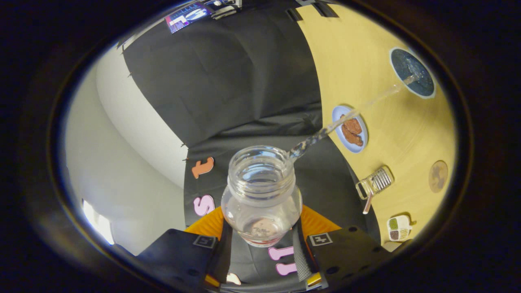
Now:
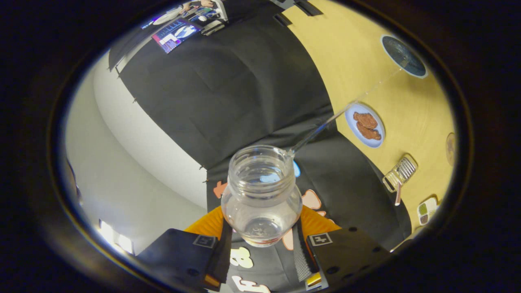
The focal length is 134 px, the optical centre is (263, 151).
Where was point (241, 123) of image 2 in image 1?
[229, 106]
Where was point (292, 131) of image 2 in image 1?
[278, 121]
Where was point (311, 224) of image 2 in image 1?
on the gripper
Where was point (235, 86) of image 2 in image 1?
[230, 69]
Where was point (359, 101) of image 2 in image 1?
[349, 104]
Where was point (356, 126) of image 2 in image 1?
[341, 129]
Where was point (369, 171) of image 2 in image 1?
[346, 173]
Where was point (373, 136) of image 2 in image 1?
[355, 142]
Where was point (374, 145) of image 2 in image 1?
[355, 150]
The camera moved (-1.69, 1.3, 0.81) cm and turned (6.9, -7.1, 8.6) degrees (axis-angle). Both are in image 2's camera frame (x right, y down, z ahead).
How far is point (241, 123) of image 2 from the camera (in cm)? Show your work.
Match in image 1: (229, 106)
Lens distortion: too large to triangulate
Depth by eye ≈ 109.6 cm
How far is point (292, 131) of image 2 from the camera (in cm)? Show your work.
Match in image 1: (278, 121)
Lens distortion: too large to triangulate
Depth by eye ≈ 101.4 cm
